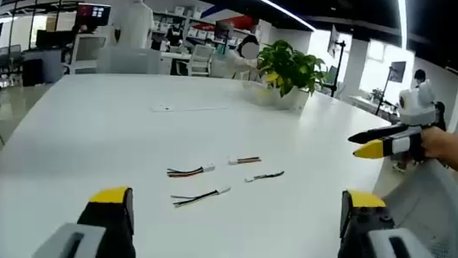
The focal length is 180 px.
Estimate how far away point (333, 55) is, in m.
2.23
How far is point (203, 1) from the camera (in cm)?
544.8
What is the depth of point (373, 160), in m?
0.48
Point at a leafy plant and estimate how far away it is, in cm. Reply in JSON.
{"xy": [288, 68], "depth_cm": 80.4}
